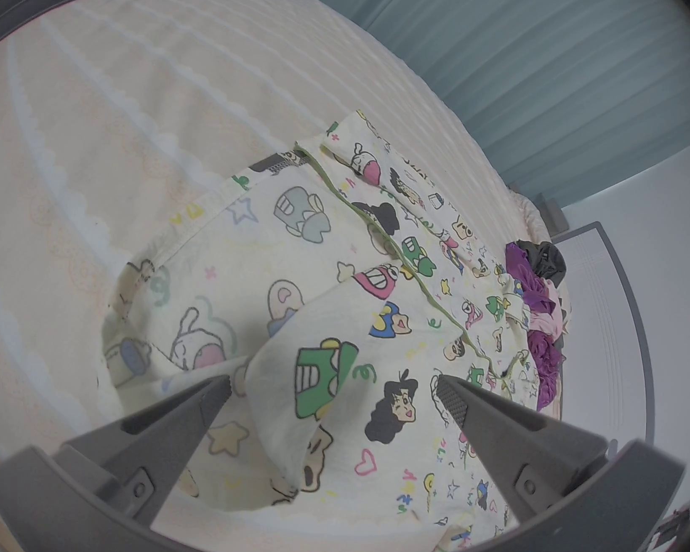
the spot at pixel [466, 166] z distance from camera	21 inches
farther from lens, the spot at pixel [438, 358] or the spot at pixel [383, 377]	the spot at pixel [438, 358]
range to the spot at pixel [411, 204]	9 inches
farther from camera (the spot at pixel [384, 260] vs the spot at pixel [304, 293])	the spot at pixel [384, 260]
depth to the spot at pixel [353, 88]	12 inches
